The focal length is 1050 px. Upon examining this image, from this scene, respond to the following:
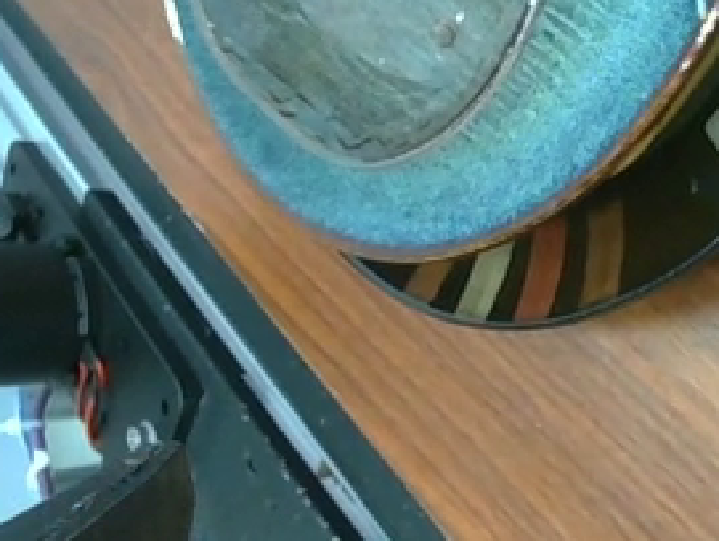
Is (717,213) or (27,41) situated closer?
(717,213)

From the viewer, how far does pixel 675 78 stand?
0.186 metres

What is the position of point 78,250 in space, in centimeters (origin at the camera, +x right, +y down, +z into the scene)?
(-12.3, -0.8, 47.6)

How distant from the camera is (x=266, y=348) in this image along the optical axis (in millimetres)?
391

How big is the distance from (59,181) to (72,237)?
1.77 inches

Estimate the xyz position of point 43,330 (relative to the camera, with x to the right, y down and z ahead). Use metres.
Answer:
(-0.131, 0.026, 0.452)

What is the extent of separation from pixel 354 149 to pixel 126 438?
236 mm

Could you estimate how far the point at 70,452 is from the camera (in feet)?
1.674

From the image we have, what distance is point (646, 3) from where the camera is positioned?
19.6 cm

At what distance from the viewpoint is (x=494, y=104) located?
0.228 meters

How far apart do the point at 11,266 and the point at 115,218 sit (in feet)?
0.165

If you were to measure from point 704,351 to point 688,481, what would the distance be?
0.032 metres

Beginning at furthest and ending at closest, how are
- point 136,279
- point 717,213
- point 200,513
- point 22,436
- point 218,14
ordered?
1. point 22,436
2. point 136,279
3. point 200,513
4. point 218,14
5. point 717,213

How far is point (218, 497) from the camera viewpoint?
40.7cm

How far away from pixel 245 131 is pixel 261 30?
27mm

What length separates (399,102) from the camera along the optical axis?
0.251 metres

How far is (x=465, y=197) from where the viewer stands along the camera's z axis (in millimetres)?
231

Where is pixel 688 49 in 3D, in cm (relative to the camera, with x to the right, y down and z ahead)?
(5.9, -4.0, 18.4)

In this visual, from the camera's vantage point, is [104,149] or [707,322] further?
[104,149]

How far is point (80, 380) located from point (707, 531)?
0.310 metres

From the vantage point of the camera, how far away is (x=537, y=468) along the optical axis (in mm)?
282

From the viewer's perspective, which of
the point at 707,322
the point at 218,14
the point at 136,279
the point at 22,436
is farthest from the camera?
the point at 22,436

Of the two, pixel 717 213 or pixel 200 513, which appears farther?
pixel 200 513
